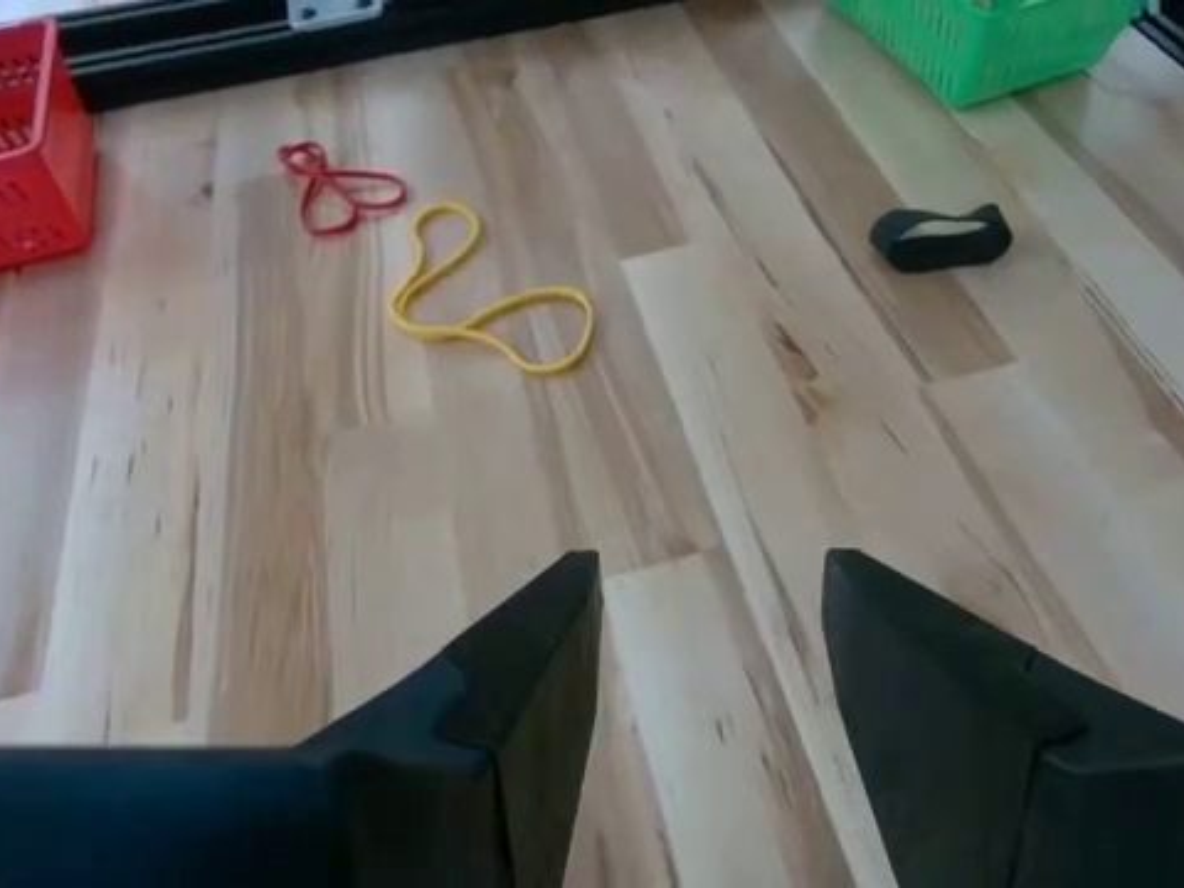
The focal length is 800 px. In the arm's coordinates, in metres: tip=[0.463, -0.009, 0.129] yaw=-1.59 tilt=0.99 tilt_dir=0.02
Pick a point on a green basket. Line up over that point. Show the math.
Green basket: pixel (980, 50)
Spot straight below the gripper: (724, 815)
Error right in the image ≈ 0.136 m
Error up in the image ≈ 0.314 m
Image right, in the arm's axes = (cos(yaw), sin(yaw)) = (cos(-1.59), sin(-1.59)) = (-0.019, -1.000)
Image up, in the arm's axes = (-sin(yaw), cos(yaw)) = (1.000, -0.019)
Move = error right × image right + error up × image up = 0.136 × (-0.019, -1.000) + 0.314 × (1.000, -0.019) = (0.311, -0.142) m
Target = tip + move = (0.463, -0.009) + (0.311, -0.142) = (0.774, -0.151) m
Length of the move = √(0.311² + (-0.142)²) = 0.342 m
Lined up before moving (within 0.02 m)? 0.342 ≥ 0.02, so no
